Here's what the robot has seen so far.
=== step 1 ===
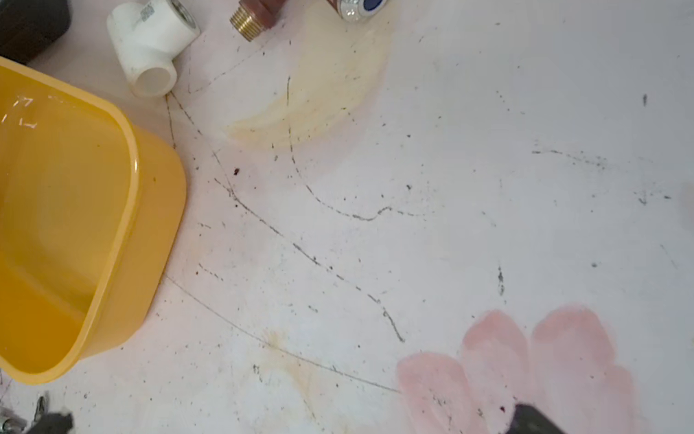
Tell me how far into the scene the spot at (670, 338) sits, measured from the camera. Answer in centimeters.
22.7 cm.
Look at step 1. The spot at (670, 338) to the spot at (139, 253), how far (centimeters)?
26.6 cm.
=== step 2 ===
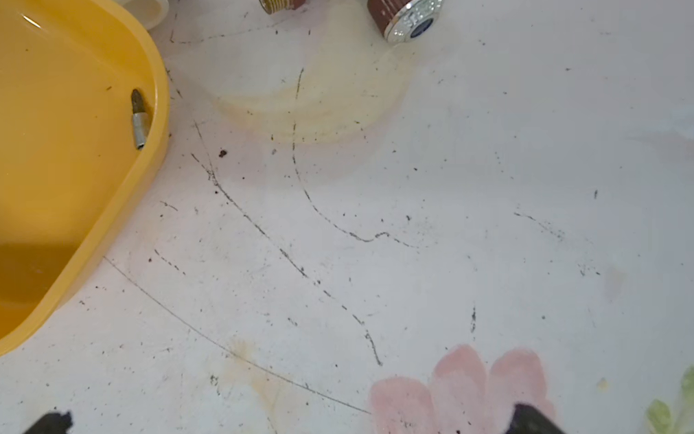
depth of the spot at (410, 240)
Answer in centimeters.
27.6 cm.
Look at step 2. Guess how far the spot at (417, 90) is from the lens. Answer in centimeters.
28.4 cm.
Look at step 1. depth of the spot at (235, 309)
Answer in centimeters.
29.2 cm.
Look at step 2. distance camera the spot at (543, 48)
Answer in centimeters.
30.2 cm.
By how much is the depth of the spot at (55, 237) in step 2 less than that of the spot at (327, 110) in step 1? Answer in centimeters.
5.0 cm.
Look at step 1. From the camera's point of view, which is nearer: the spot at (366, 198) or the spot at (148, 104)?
The spot at (366, 198).
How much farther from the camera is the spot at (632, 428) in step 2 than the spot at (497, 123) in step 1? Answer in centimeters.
3.9 cm.
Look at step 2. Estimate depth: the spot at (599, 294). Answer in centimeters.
29.6 cm.
